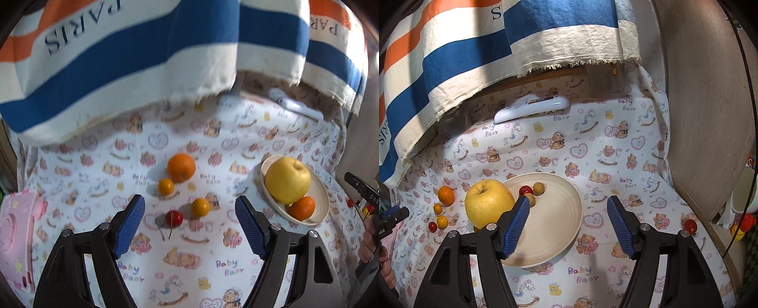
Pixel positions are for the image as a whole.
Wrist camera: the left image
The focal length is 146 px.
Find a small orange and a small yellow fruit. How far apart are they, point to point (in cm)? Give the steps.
Small orange: pixel (302, 208), depth: about 17.9 cm
Small yellow fruit: pixel (200, 207), depth: about 20.3 cm
Gap across the image: about 17.6 cm
Depth gap = 20.3 - 17.9 = 2.4 cm
Straight-line distance = sqrt(gap across the image^2 + depth gap^2) = sqrt(17.6^2 + 2.4^2) = 17.8 cm
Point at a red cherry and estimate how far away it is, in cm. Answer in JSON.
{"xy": [174, 218], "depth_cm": 19.1}
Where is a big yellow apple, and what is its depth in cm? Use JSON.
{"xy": [287, 180], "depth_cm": 18.9}
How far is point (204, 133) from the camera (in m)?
0.249
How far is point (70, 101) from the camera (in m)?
0.139
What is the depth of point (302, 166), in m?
0.200
